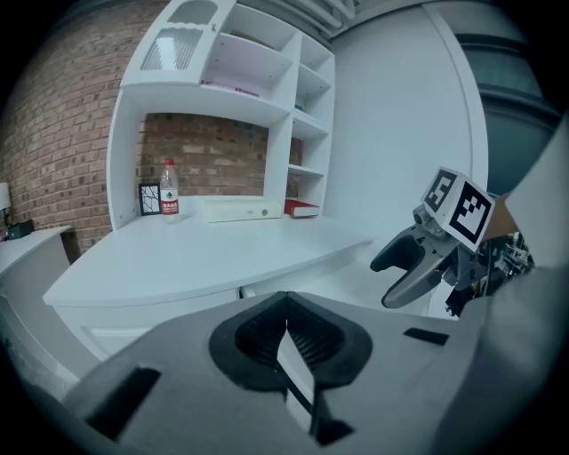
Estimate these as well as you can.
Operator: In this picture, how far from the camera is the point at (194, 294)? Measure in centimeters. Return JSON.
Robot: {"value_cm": 16.8}
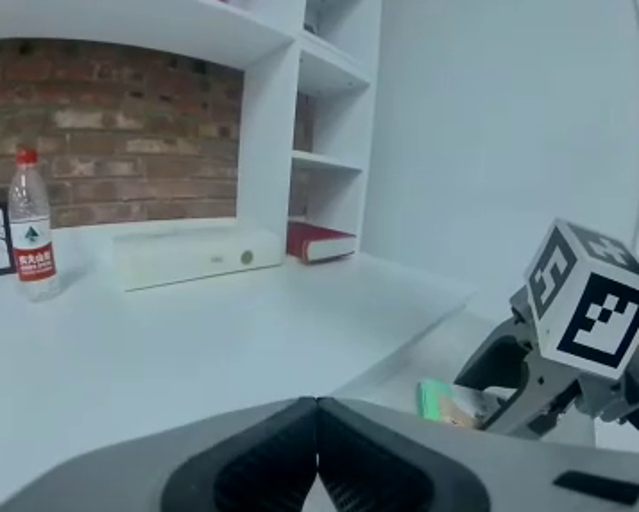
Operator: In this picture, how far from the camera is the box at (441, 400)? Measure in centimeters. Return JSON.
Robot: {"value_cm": 22.0}
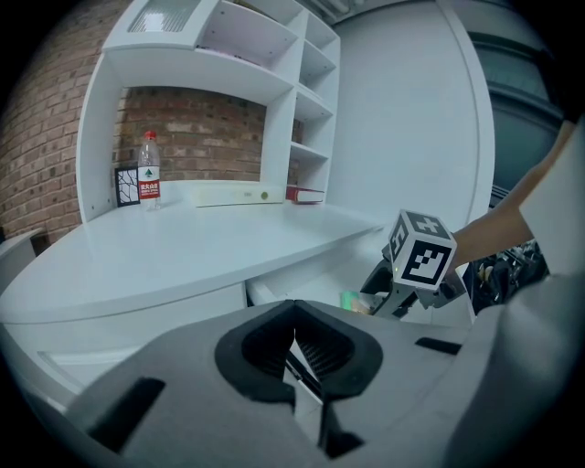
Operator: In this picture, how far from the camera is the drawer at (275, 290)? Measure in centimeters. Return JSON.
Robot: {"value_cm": 24.9}
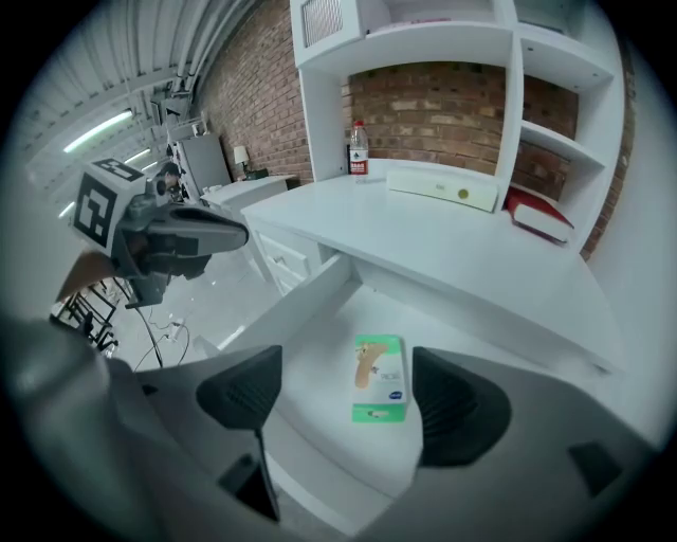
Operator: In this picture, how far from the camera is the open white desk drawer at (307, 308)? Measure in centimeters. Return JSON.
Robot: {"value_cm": 28.4}
